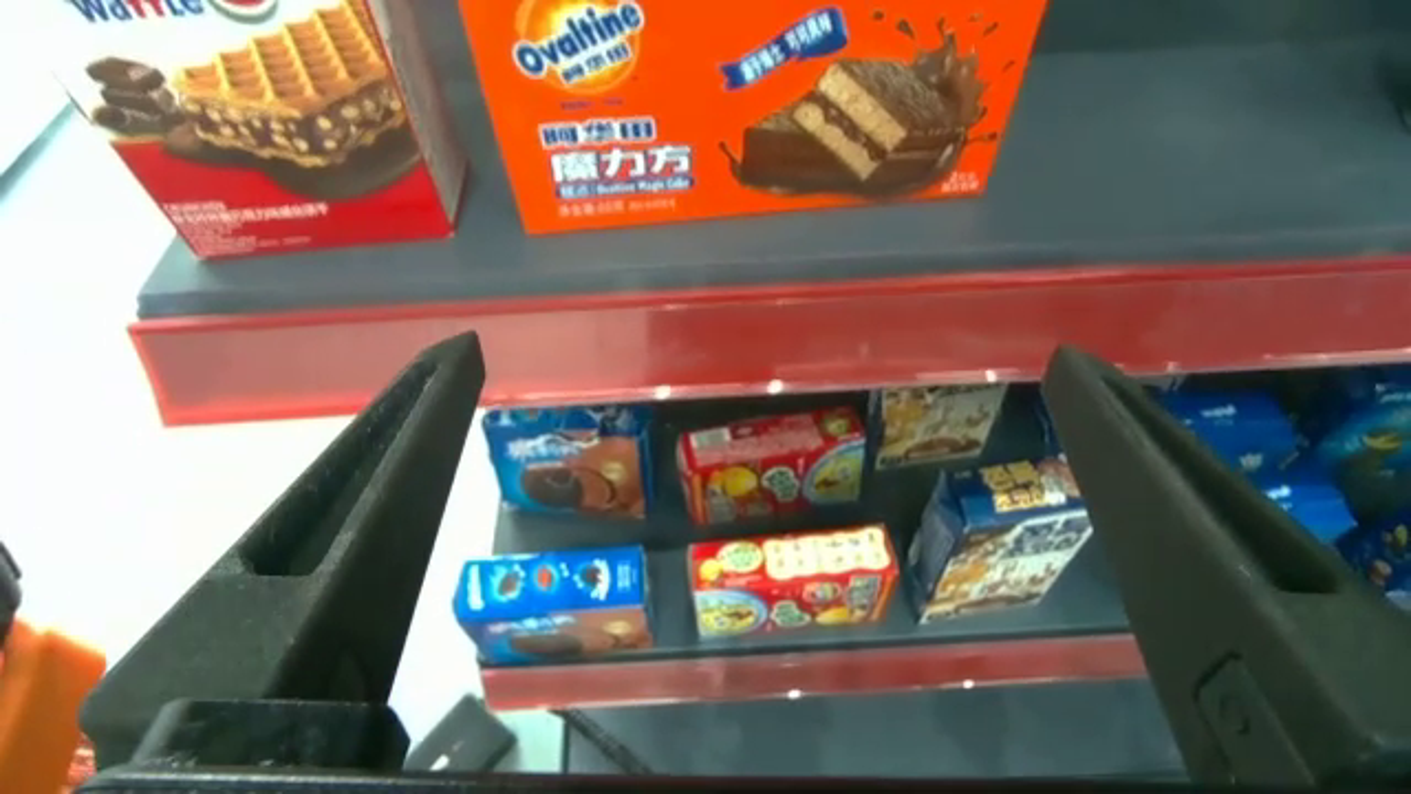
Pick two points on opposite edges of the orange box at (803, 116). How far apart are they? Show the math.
Real size ≈ 17.3 cm
Opposite edges: (492, 116), (1008, 116)
Apparent size = 1008 - 492 = 516 px
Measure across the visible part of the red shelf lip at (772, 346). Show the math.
Real size ≈ 4.0 cm
Opposite edges: (769, 285), (775, 391)
Apparent size = √((775 - 769)² + (391 - 285)²) = 106 px
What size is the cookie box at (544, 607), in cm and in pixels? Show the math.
Real size ≈ 14.2 cm
Opposite edges: (457, 615), (646, 598)
Apparent size = √((646 - 457)² + (615 - 598)²) = 190 px
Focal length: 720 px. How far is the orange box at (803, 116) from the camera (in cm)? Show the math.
Distance = focal length · real size / apparent size = 720 · 17.3 / 516 = 24.1 cm
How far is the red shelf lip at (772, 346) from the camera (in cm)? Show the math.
Distance = focal length · real size / apparent size = 720 · 4.0 / 106 = 27.2 cm
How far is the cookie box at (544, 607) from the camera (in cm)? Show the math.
Distance = focal length · real size / apparent size = 720 · 14.2 / 190 = 53.8 cm
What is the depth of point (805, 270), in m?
0.255
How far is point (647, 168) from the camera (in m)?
0.248
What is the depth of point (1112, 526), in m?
0.105
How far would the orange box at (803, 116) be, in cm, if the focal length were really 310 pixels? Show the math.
Distance = focal length · real size / apparent size = 310 · 17.3 / 516 = 10.4 cm
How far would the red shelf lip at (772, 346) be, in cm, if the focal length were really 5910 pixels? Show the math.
Distance = focal length · real size / apparent size = 5910 · 4.0 / 106 = 223.0 cm
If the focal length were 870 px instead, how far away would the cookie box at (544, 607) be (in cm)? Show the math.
Distance = focal length · real size / apparent size = 870 · 14.2 / 190 = 65.0 cm
